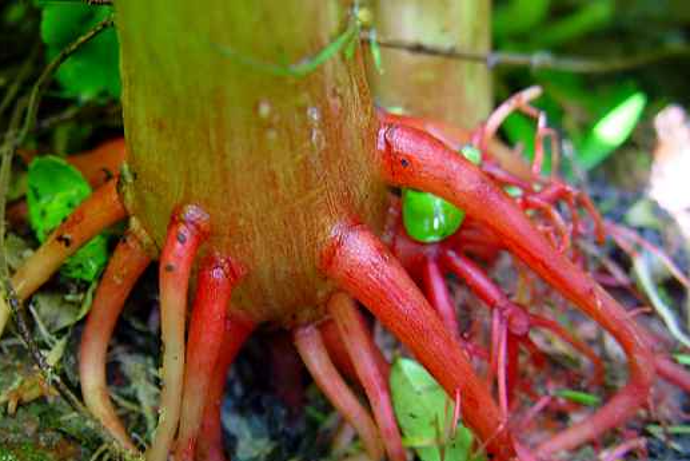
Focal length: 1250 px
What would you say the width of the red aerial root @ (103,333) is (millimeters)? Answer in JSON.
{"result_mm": 3}
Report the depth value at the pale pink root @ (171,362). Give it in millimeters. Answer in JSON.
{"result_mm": 143}
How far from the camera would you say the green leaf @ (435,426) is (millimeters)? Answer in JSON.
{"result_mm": 163}
